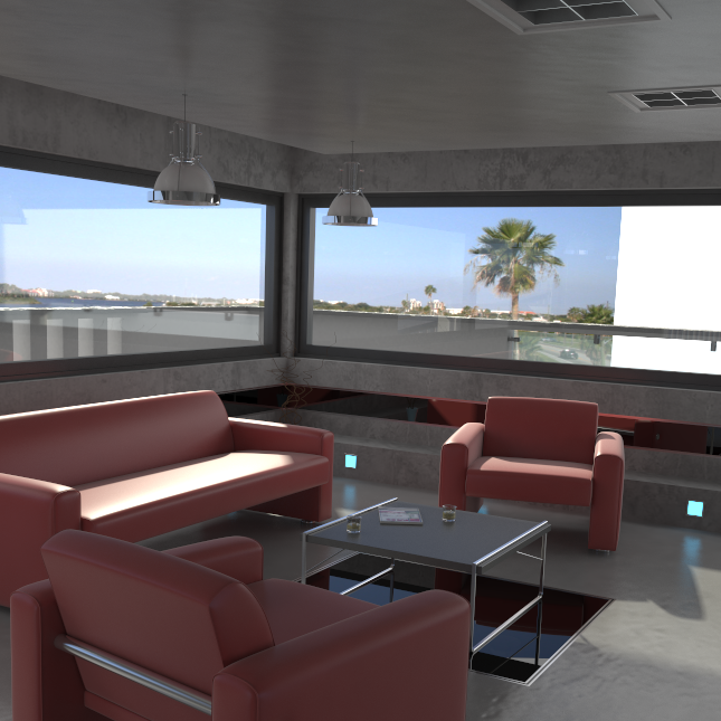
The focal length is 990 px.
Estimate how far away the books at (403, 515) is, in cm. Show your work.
Edges: (378, 515), (421, 515)
Physical size ≈ 23.6 cm
Apparent size = 421 − 378 = 43 px
Distance = focal length × physical size / apparent size = 990 × 23.6 / 43 = 543.3 cm
